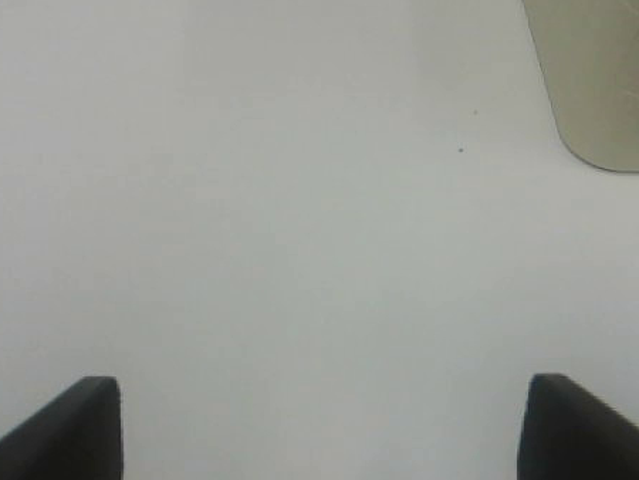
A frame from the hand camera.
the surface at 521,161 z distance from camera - 42 cm.
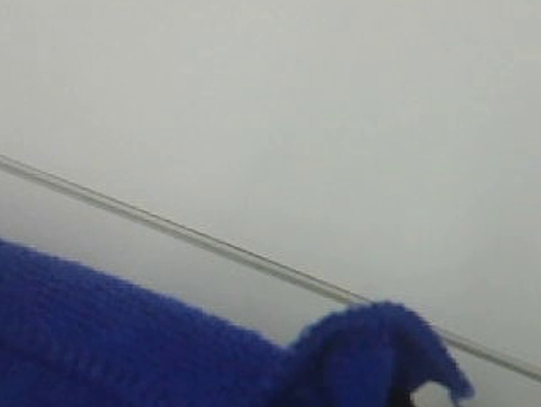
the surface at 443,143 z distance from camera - 22 cm.
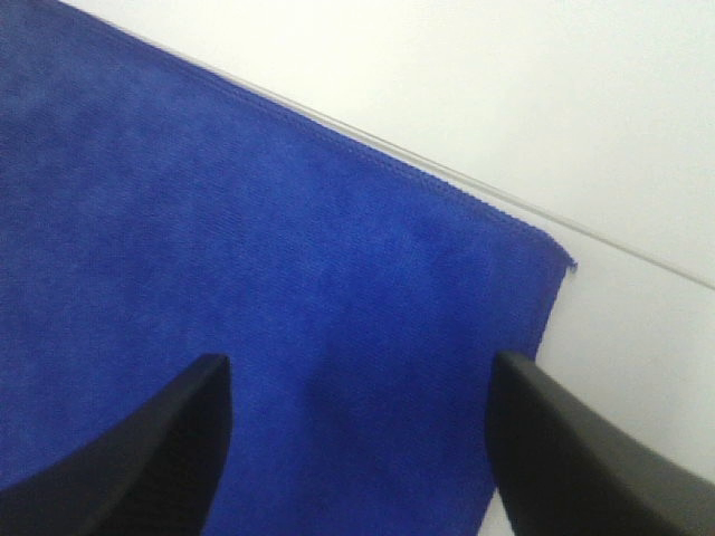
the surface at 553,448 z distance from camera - 9 cm.
